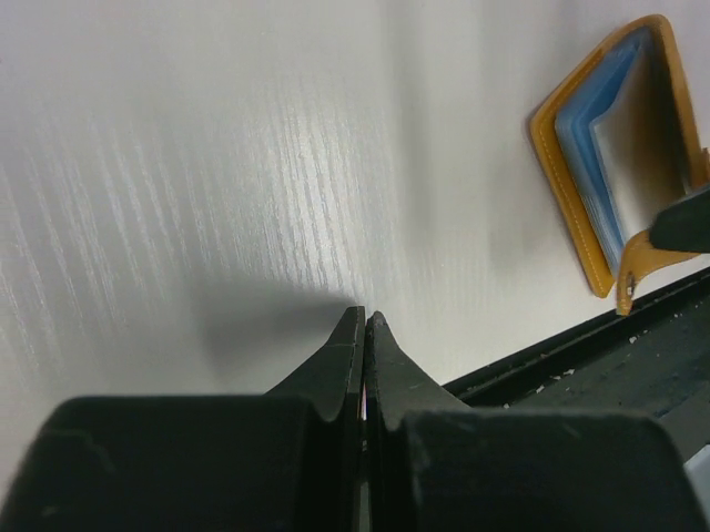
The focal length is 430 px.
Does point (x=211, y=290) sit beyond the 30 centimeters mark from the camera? no
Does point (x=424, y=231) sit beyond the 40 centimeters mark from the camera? no
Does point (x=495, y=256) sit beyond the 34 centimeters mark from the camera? no
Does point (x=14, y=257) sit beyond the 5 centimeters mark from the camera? yes
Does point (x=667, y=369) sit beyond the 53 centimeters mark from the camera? no
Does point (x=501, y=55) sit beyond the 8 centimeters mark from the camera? yes
